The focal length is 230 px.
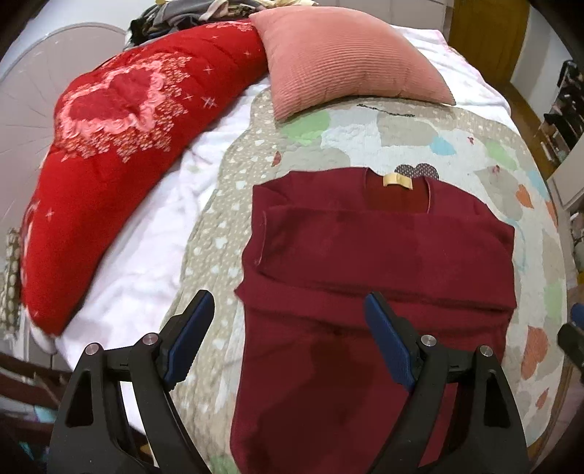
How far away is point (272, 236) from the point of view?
257 mm

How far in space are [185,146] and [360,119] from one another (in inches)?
13.23

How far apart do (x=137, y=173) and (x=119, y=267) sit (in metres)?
0.167

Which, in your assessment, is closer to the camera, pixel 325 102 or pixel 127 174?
pixel 127 174

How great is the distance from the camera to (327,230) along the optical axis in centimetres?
26.8

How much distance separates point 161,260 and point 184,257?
2.12 inches

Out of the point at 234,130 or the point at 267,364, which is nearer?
the point at 267,364

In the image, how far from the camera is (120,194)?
0.959 feet

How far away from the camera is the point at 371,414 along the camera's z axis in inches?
7.26

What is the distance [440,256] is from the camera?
0.235 metres

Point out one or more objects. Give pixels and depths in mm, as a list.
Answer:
- dark red knitted sweater (365, 277): 242 mm
- pink ribbed square cushion (343, 62): 298 mm
- pastel heart-patterned quilted bedspread (420, 135): 334 mm

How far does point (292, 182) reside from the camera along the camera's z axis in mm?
302

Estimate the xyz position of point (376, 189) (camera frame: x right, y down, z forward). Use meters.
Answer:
(0.125, -0.070, 0.300)

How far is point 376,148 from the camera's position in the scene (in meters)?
0.337

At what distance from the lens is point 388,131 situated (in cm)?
34.4

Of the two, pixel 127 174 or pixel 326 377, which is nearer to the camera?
pixel 326 377

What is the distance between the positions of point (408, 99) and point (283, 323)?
511 millimetres

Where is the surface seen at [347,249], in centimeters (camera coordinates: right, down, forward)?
(6.9, 1.3, 25.8)
